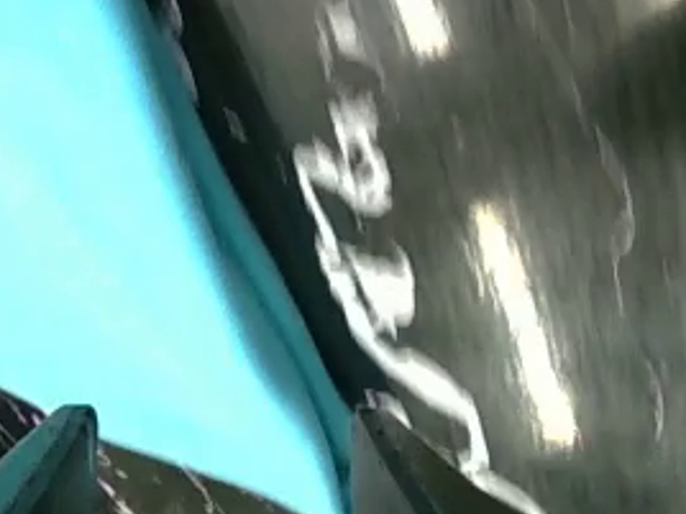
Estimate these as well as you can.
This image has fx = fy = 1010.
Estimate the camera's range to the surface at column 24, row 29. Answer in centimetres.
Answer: approx. 18.3 centimetres
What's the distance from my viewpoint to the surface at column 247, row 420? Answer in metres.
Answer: approx. 0.239 metres
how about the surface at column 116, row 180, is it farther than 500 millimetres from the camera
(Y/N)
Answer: N
